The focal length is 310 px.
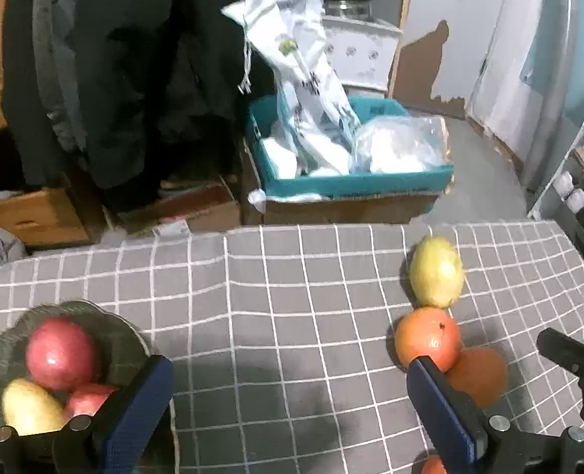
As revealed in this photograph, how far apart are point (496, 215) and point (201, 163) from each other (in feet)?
3.56

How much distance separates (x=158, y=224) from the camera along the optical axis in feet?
2.19

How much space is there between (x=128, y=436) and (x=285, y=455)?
17.6cm

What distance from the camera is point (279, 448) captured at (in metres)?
0.20

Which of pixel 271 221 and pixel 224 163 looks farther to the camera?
pixel 224 163

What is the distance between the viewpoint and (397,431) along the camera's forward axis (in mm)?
224

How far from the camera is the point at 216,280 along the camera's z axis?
0.949ft

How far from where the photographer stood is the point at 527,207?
1127mm

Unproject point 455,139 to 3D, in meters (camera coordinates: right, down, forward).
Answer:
(0.858, -0.537, 1.432)

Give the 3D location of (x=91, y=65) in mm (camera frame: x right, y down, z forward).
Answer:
(-277, -251, 322)

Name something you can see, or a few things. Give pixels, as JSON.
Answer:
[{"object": "glass bowl", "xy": [4, 342]}, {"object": "yellow pear", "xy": [29, 407]}]

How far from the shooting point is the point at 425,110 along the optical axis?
160.3cm

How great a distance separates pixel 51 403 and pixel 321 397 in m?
0.23

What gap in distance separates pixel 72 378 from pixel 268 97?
580mm

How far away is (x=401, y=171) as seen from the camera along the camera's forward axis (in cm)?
52.4

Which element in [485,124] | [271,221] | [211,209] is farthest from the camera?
[485,124]

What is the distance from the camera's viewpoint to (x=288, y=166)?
20.64 inches

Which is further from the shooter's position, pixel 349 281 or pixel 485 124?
pixel 485 124
